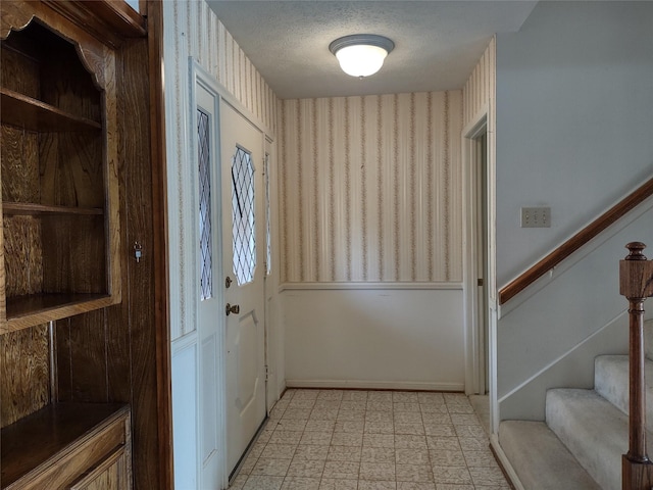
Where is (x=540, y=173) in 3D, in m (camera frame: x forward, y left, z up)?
(2.54, -1.19, 0.40)

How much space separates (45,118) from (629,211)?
2.68 metres

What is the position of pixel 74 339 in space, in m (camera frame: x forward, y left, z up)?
(1.44, 0.79, -0.30)

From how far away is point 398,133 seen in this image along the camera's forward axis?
3.61 m

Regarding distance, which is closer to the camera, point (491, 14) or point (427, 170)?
point (491, 14)

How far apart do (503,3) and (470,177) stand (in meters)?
1.47

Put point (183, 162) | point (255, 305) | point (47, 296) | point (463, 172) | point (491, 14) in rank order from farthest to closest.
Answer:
point (463, 172), point (255, 305), point (491, 14), point (183, 162), point (47, 296)

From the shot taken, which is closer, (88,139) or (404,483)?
(88,139)

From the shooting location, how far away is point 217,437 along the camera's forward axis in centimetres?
226

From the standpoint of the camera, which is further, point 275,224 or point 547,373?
point 275,224

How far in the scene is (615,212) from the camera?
7.87ft

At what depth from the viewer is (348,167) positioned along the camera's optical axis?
144 inches

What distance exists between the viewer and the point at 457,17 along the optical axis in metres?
2.31

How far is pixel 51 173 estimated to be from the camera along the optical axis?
1372mm

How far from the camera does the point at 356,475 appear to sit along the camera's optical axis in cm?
241

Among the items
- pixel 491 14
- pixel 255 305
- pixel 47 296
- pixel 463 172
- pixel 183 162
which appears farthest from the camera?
pixel 463 172

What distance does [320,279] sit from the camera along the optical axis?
12.3ft

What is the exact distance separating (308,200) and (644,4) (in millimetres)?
2446

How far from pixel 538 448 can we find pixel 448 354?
1453 millimetres

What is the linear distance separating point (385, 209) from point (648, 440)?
2.28 metres

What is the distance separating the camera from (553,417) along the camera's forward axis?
7.84ft

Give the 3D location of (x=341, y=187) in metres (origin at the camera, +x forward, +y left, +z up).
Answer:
(3.68, -0.12, 0.47)

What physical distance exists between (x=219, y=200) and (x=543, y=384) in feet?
6.62
